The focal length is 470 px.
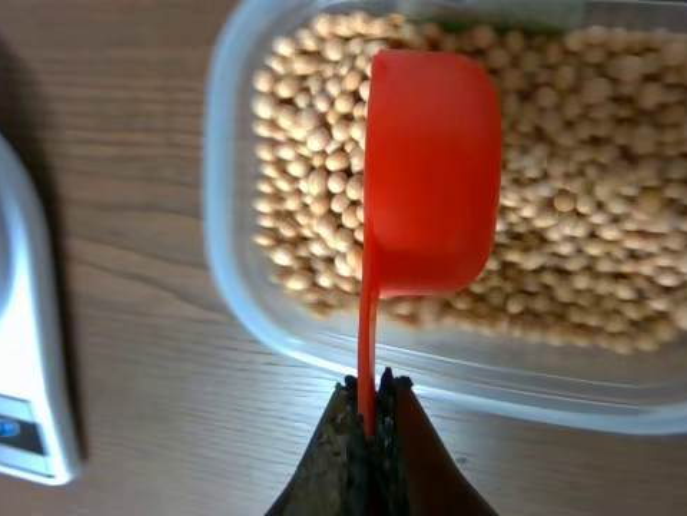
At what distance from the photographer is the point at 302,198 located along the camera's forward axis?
14.5 cm

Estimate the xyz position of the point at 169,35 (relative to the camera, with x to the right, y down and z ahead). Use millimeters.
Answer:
(-77, -99, 207)

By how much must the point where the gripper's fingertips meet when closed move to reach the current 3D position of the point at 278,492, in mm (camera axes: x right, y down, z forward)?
(-37, 91, 154)

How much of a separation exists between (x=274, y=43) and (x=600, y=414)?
13.6 centimetres

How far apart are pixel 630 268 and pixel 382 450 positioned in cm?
10.3

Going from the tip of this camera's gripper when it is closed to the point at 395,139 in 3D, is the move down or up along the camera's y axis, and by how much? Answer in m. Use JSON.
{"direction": "up", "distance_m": 0.058}

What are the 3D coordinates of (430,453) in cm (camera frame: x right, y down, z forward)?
(1.2, 2.8, 6.5)

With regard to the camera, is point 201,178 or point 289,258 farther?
point 201,178

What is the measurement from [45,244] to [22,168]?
3.9 centimetres

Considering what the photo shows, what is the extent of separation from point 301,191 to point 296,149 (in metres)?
0.013

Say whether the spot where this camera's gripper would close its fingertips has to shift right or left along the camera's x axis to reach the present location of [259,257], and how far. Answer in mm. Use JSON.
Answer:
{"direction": "left", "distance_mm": 29}

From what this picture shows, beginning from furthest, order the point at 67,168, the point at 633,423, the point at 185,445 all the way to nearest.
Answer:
the point at 185,445 → the point at 67,168 → the point at 633,423

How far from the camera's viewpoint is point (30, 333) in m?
0.241

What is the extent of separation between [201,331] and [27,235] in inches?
3.78

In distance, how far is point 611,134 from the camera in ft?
0.421

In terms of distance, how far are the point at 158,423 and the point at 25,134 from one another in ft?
0.550

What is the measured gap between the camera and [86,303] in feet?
0.837

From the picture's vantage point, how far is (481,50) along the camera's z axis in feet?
0.428

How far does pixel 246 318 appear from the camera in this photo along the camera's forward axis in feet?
0.470

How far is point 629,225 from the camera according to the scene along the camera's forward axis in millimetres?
132

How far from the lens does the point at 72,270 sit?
25.2cm

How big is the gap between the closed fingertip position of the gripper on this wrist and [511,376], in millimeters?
61

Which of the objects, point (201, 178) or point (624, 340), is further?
point (201, 178)

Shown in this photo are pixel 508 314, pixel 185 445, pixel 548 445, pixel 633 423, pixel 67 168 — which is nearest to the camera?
pixel 633 423

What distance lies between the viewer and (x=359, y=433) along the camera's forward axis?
78 mm

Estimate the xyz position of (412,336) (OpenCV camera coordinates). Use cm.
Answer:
(2.2, 2.5, 14.6)
